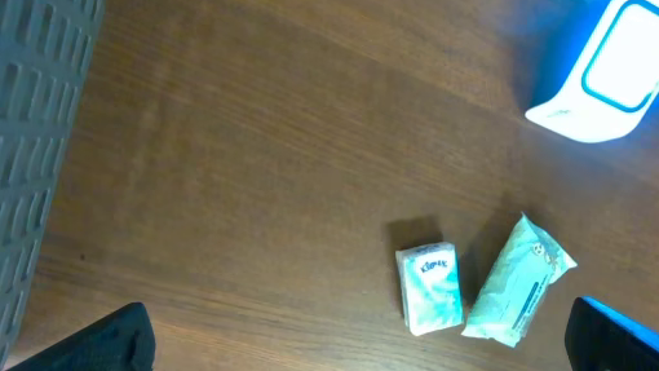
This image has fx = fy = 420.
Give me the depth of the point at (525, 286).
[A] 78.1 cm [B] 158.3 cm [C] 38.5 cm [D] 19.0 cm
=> C
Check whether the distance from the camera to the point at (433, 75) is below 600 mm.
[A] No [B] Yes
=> B
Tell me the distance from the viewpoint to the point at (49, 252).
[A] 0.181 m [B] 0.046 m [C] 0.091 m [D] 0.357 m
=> D
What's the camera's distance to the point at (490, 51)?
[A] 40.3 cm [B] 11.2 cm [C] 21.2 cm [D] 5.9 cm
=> A
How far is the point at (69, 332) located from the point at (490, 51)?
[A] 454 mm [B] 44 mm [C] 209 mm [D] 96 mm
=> A
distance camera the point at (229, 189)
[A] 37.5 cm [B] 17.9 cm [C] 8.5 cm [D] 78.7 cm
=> A
